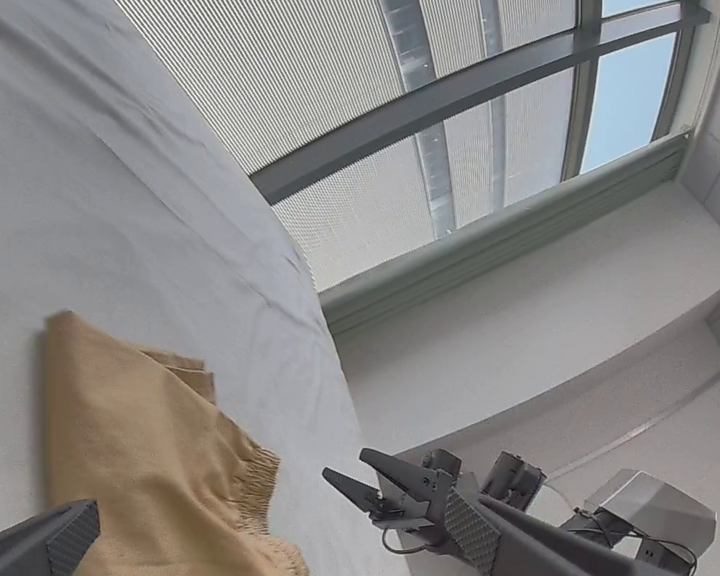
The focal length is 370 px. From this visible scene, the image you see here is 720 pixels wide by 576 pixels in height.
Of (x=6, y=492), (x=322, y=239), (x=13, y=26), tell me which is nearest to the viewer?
(x=6, y=492)

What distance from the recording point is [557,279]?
2.187 meters

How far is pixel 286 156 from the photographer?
4.754 ft

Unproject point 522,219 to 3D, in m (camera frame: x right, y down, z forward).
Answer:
(0.868, -0.364, 1.971)

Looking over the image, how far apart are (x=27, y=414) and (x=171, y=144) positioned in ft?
1.960

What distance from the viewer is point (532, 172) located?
6.723 ft

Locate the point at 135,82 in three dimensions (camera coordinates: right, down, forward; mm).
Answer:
(-401, -405, 571)

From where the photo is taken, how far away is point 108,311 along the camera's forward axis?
0.912ft

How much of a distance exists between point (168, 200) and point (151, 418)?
389 mm

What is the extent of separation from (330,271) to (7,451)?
1.818 m

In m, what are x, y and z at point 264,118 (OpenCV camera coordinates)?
(-0.326, -0.628, 1.272)

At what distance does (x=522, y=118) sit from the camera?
5.592 feet

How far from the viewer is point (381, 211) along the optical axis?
5.813 feet

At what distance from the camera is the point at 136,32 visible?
0.728 metres

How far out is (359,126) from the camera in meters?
1.436

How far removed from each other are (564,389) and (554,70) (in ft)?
5.443

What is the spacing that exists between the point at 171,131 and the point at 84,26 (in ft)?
0.866

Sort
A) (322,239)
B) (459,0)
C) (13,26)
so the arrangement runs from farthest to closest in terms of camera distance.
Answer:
1. (322,239)
2. (459,0)
3. (13,26)

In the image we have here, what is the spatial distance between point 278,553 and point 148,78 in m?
0.872

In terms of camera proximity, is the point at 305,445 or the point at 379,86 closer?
the point at 305,445

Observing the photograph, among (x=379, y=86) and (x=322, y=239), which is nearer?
(x=379, y=86)

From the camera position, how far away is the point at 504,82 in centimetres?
140.0
